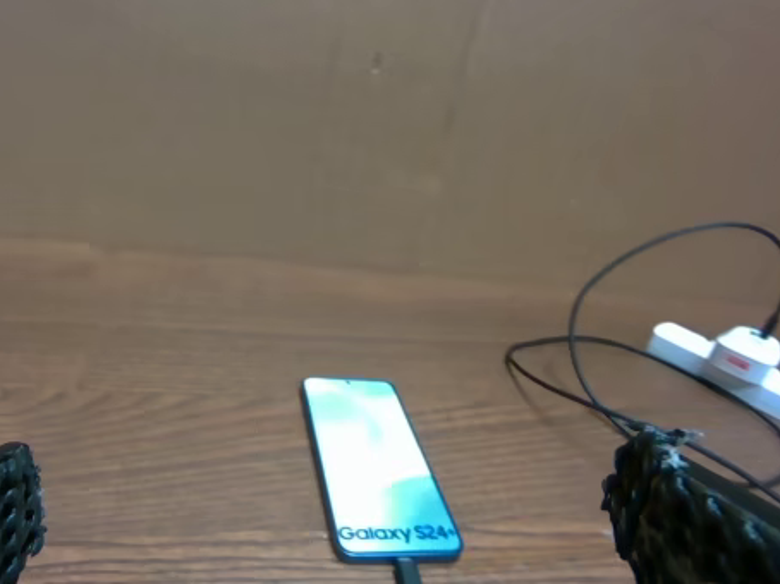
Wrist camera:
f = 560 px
Q1. how far sideways is the phone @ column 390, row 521 from the tool tip
Give it in centimetres. Positive means right.
A1. 4.7

Q2. find the forward offset of the phone from the fingertips along the tool axis
Give it in centimetres.
A2. 15.8

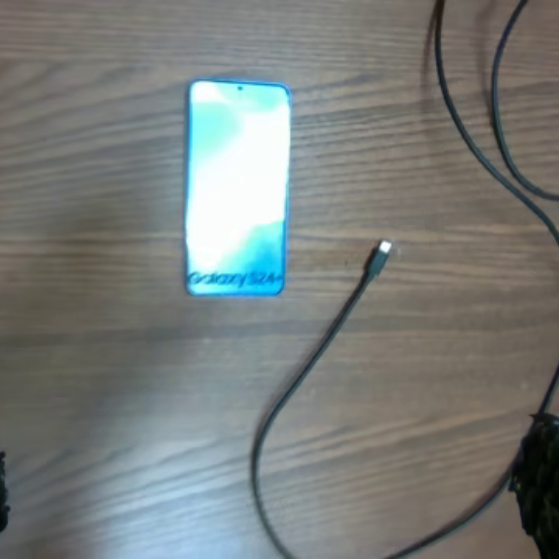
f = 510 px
Q3. how far sideways is the phone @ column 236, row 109 from the tool tip
Give it in centimetres. Count right as positive.
A3. -0.8

Q4. find the forward offset of the phone from the fingertips along the tool axis
Give it in centimetres.
A4. 31.6

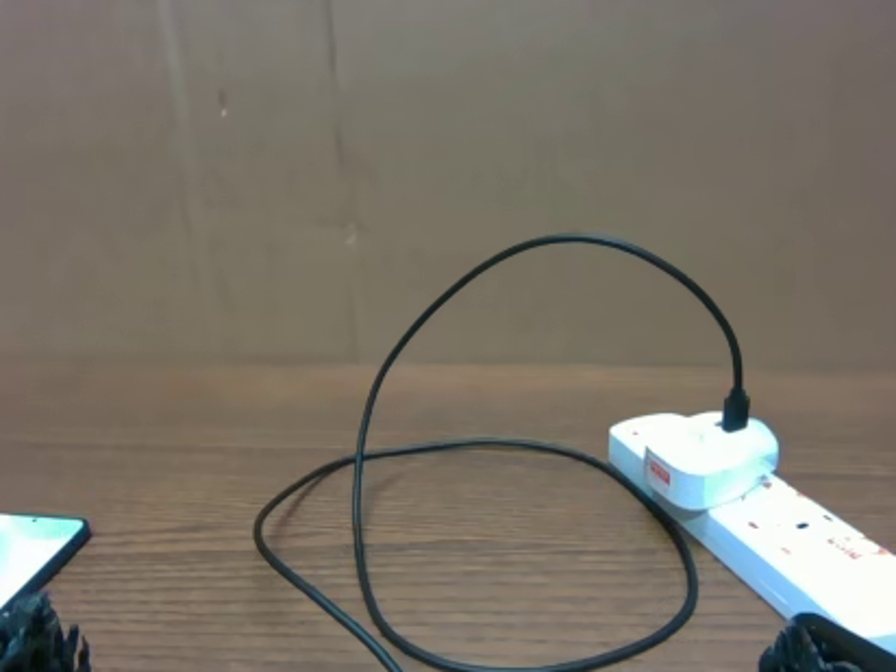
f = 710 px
Q5. how far sideways is the phone from the tool tip
Give it in centimetres. Count right as positive.
A5. -24.7

Q6. find the forward offset of the phone from the fingertips along the tool axis
Give it in centimetres.
A6. 25.9

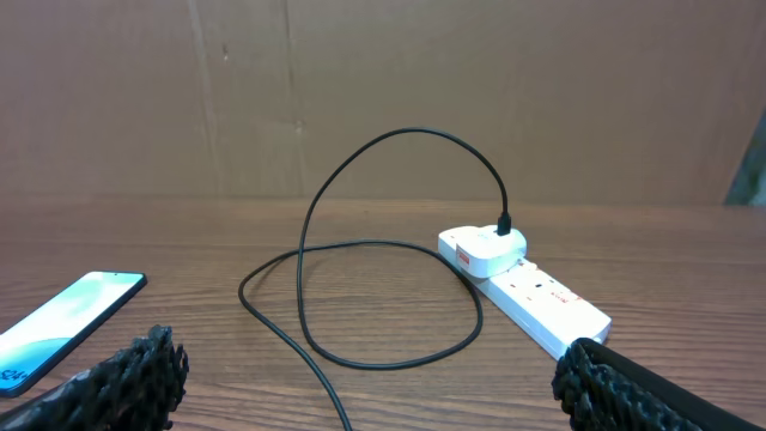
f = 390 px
Q7. how far sideways is the phone from the tool tip
Give it in centimetres. Use signs: + is right.
A7. -30.7

Q8. find the forward offset of the phone from the fingertips along the tool axis
Give it in centimetres.
A8. 20.0

